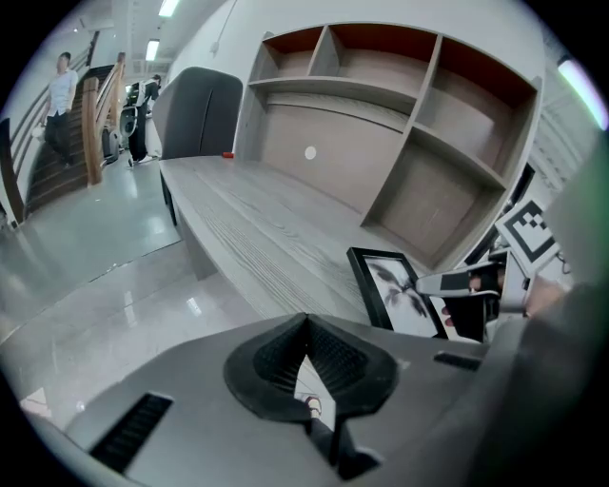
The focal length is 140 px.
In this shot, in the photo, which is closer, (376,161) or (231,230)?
(231,230)

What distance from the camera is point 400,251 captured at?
328mm

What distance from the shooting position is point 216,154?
1.992 ft

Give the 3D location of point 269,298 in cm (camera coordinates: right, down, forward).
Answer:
(-3.6, 5.8, 14.4)

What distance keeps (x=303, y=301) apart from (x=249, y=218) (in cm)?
17.2

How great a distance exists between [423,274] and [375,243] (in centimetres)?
14.6

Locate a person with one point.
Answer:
(62,90)

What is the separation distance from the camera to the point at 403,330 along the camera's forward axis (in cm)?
12.7

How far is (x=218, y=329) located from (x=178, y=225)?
2.173 feet

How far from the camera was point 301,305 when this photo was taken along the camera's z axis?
0.149 meters

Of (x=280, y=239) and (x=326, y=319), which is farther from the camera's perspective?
(x=280, y=239)

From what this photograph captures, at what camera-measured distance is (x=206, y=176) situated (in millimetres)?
341

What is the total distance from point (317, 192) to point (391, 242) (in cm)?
28.6

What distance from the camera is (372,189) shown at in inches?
16.50

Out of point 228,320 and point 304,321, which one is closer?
point 304,321

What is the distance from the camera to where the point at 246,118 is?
0.478m

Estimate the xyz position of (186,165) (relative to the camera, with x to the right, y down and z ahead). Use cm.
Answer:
(-39.9, -26.5, 37.5)
